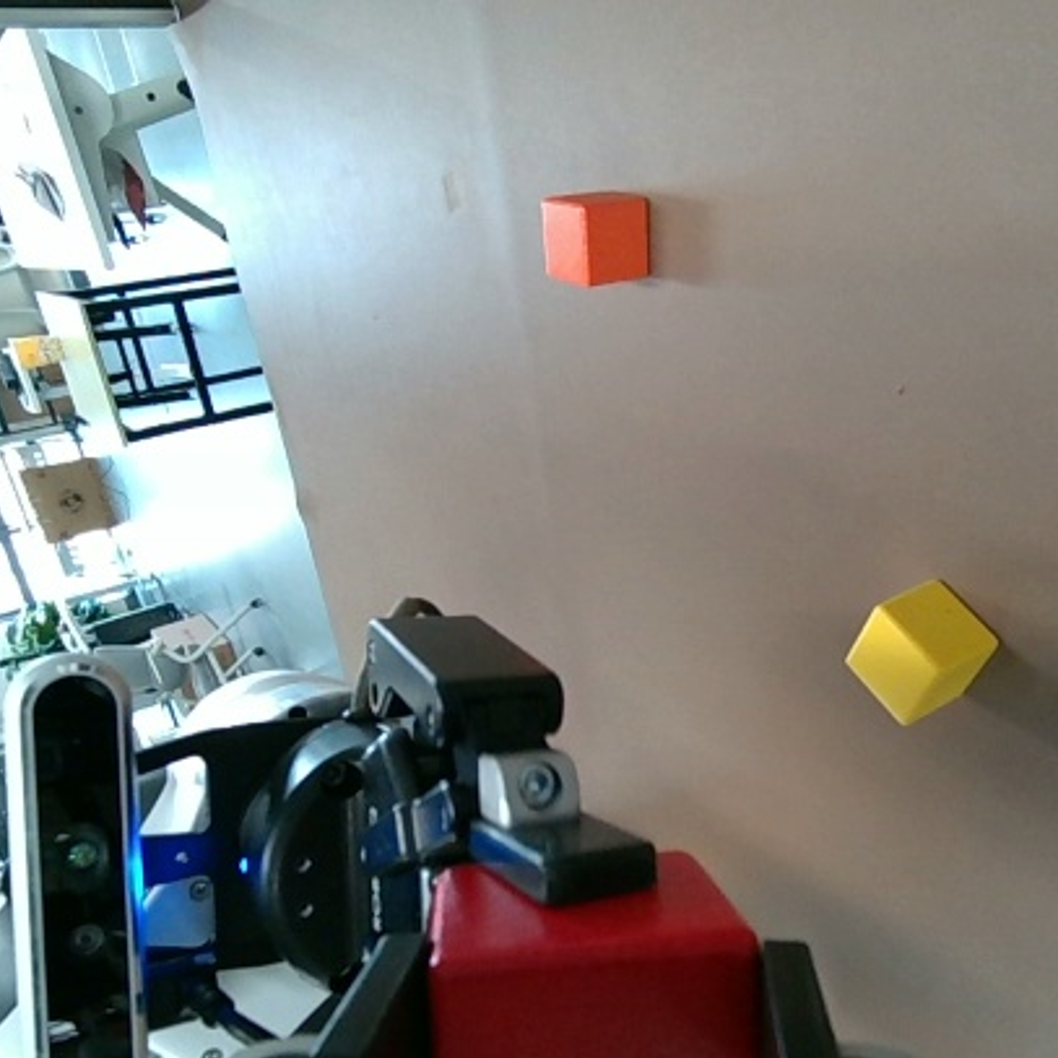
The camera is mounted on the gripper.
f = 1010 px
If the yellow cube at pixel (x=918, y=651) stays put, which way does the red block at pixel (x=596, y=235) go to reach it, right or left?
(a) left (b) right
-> b
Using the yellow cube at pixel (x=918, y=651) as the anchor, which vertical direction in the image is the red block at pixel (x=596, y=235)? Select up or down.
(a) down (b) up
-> b
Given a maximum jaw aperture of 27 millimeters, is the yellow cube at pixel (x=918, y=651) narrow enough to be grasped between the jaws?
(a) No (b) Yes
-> a
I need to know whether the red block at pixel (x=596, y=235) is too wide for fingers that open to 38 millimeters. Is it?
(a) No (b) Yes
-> b
